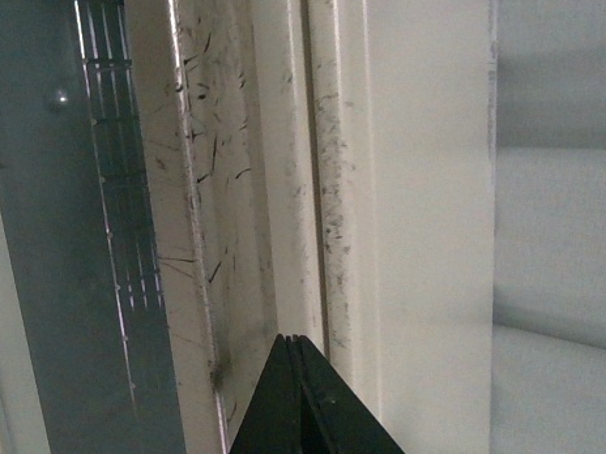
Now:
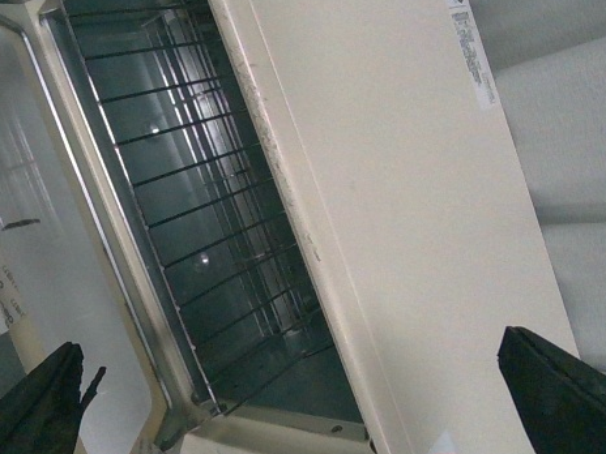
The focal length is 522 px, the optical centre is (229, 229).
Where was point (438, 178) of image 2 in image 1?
[454, 280]
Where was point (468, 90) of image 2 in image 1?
[482, 167]
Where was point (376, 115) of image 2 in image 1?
[431, 198]
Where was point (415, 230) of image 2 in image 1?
[433, 355]
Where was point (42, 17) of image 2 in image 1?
out of view
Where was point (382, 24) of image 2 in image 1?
[450, 69]
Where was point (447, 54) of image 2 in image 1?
[478, 120]
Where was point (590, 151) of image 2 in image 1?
[576, 267]
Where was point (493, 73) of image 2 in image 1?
[494, 148]
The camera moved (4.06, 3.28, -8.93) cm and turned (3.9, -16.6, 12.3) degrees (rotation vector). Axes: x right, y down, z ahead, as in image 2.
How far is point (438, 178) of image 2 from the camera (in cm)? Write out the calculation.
Match in image 1: (454, 280)
Lens distortion: small
With the camera's turn undone = (454, 280) rotated by (-3.9, 16.6, -12.3) degrees = (679, 252)
Shift in x = 679 − 438 = 241 px
Pixels from centre = 679 − 229 = 450 px
Depth = (focal length × move right − pixels from centre × move ahead) ÷ shift = (522 × 4.06 − 450 × (-8.93)) ÷ 241 = (2119.32 − (-4018.5)) ÷ 241 = 6137.82 ÷ 241 = 25.5 cm
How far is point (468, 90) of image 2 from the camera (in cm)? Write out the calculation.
Match in image 1: (482, 167)
Lens distortion: small
With the camera's turn undone = (482, 167) rotated by (-3.9, 16.6, -12.3) degrees = (680, 112)
Shift in x = 680 − 468 = 212 px
Pixels from centre = 680 − 229 = 451 px
Depth = (focal length × move right − pixels from centre × move ahead) ÷ shift = (522 × 4.06 − 451 × (-8.93)) ÷ 212 = (2119.32 − (-4027.43)) ÷ 212 = 6146.75 ÷ 212 = 29.0 cm
